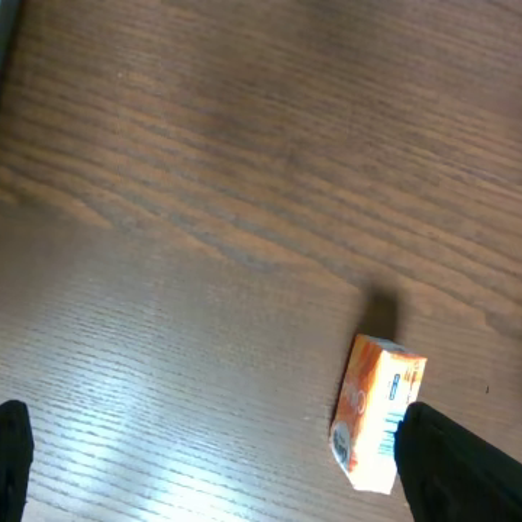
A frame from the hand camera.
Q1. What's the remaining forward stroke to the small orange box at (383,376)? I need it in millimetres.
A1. 122 mm

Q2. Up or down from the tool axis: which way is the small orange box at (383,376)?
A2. down

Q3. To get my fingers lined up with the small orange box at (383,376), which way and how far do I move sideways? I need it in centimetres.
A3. 9.0 cm to the right

